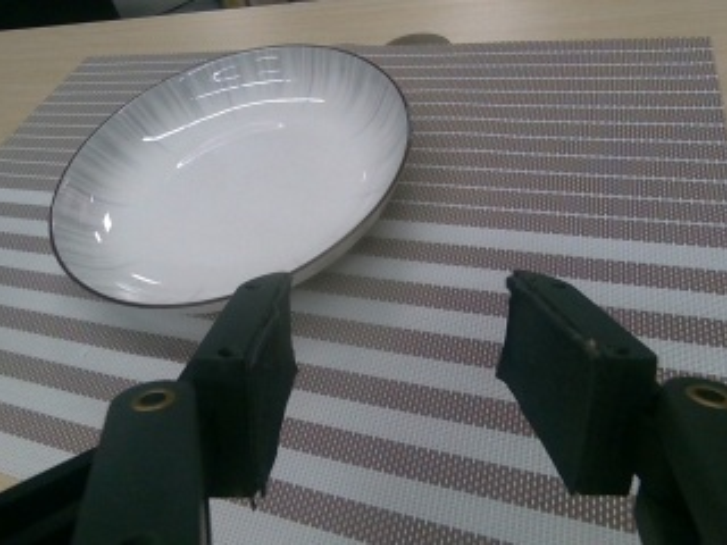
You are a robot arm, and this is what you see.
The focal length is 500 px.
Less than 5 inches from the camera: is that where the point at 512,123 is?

No.

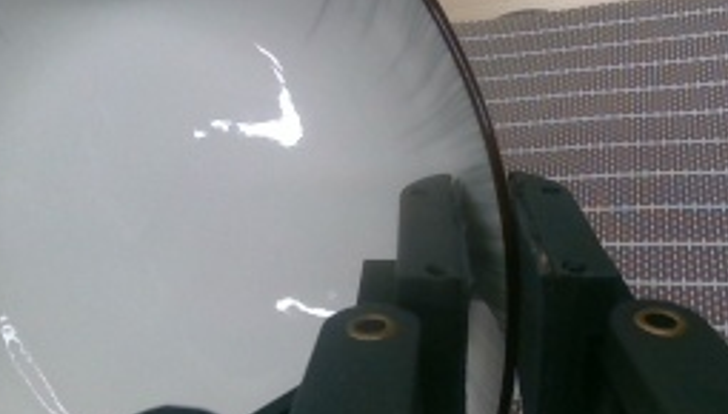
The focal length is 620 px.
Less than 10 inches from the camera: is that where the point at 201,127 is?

Yes.

